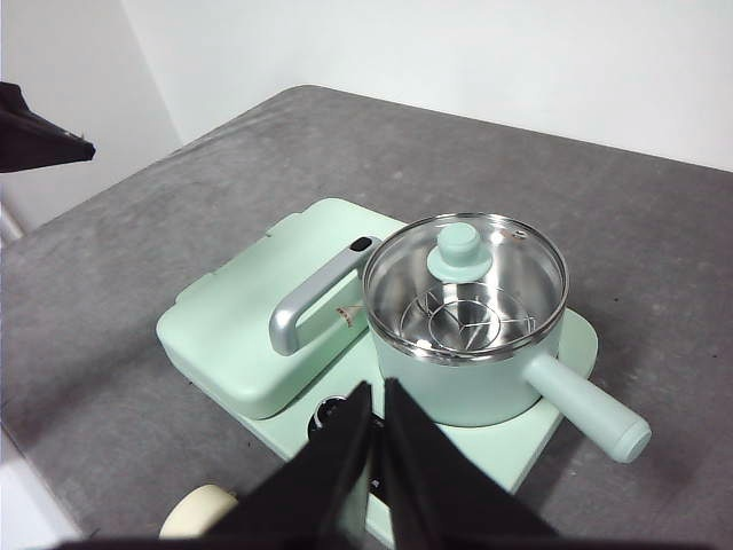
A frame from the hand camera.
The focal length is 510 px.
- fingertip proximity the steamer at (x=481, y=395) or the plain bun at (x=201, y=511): the steamer
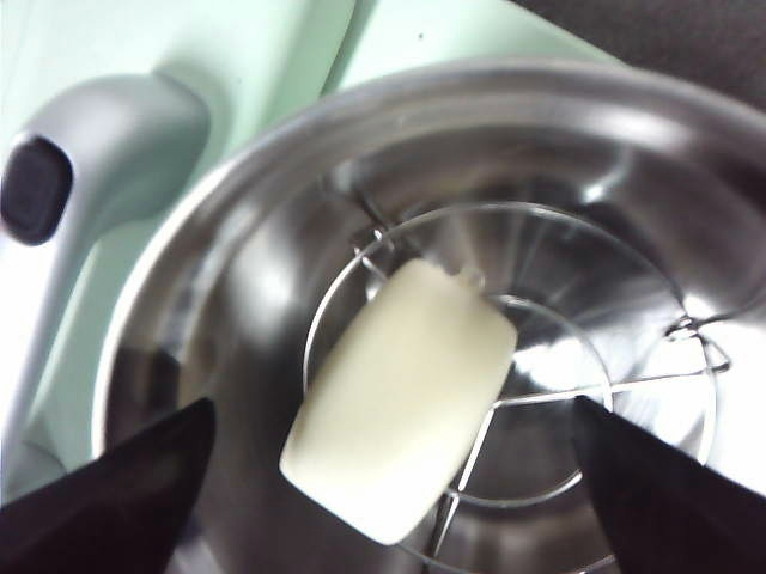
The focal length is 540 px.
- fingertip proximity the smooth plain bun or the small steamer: the smooth plain bun
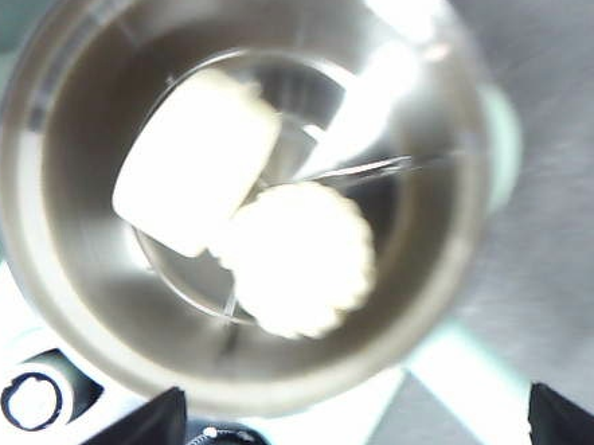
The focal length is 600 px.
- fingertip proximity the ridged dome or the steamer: the ridged dome
